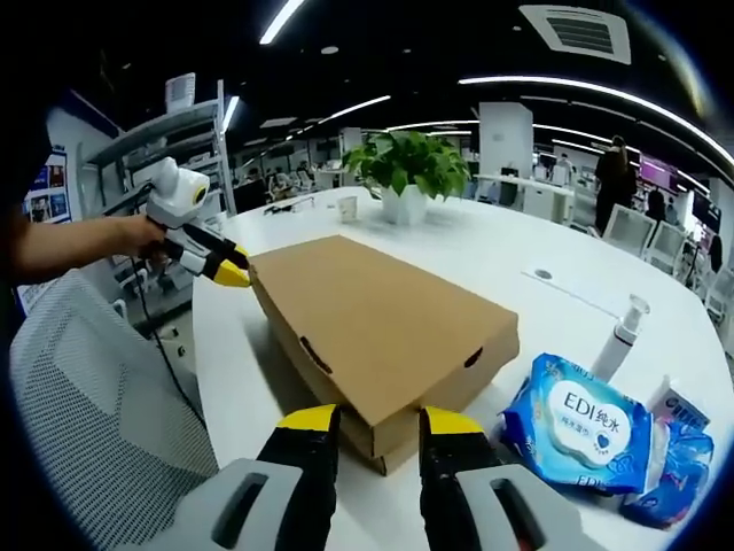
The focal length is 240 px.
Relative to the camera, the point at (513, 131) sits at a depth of 3832 millimeters.
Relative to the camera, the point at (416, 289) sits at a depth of 193 millimeters.
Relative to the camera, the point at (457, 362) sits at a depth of 127 millimeters.
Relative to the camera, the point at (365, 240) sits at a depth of 620 millimeters.
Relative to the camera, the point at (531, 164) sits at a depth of 4103 millimeters.
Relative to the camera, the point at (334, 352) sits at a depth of 135 millimeters.
